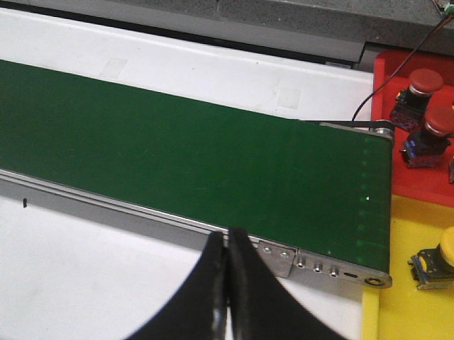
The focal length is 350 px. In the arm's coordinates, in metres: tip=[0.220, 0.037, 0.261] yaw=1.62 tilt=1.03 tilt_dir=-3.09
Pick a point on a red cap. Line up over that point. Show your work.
Red cap: pixel (426, 81)
Where the gripper would land: below the picture
Gap right in the picture ≈ 0.230 m
Gap up in the picture ≈ 0.281 m
Picture right, in the arm's axes = (cos(yaw), sin(yaw)) = (cos(1.62), sin(1.62)) = (-0.049, 0.999)
Picture up, in the arm's axes = (-sin(yaw), cos(yaw)) = (-0.999, -0.049)
Move = gap right × picture right + gap up × picture up = 0.230 × (-0.049, 0.999) + 0.281 × (-0.999, -0.049) = (-0.292, 0.216) m
Target = tip + move = (0.220, 0.037) + (-0.292, 0.216) = (-0.072, 0.253) m
Distance to move = √((-0.292)² + 0.216²) = 0.363 m
Lined up already (within 0.02 m)? 0.363 ≥ 0.02, so no
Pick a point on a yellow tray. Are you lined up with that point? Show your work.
Yellow tray: pixel (402, 312)
Where the gripper would land: below the picture
Gap right in the picture ≈ 0.160 m
Gap up in the picture ≈ 0.048 m
Picture right, in the arm's axes = (cos(yaw), sin(yaw)) = (cos(1.62), sin(1.62)) = (-0.049, 0.999)
Picture up, in the arm's axes = (-sin(yaw), cos(yaw)) = (-0.999, -0.049)
Move = gap right × picture right + gap up × picture up = 0.160 × (-0.049, 0.999) + 0.048 × (-0.999, -0.049) = (-0.056, 0.157) m
Target = tip + move = (0.220, 0.037) + (-0.056, 0.157) = (0.164, 0.194) m
Distance to move = √((-0.056)² + 0.157²) = 0.167 m
Lined up (within 0.02 m)? 0.167 ≥ 0.02, so no
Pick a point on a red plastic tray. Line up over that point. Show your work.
Red plastic tray: pixel (426, 184)
Where the gripper would land: below the picture
Gap right in the picture ≈ 0.230 m
Gap up in the picture ≈ 0.189 m
Picture right, in the arm's axes = (cos(yaw), sin(yaw)) = (cos(1.62), sin(1.62)) = (-0.049, 0.999)
Picture up, in the arm's axes = (-sin(yaw), cos(yaw)) = (-0.999, -0.049)
Move = gap right × picture right + gap up × picture up = 0.230 × (-0.049, 0.999) + 0.189 × (-0.999, -0.049) = (-0.200, 0.221) m
Target = tip + move = (0.220, 0.037) + (-0.200, 0.221) = (0.020, 0.258) m
Distance to move = √((-0.200)² + 0.221²) = 0.298 m
Lined up already (within 0.02 m)? 0.298 ≥ 0.02, so no
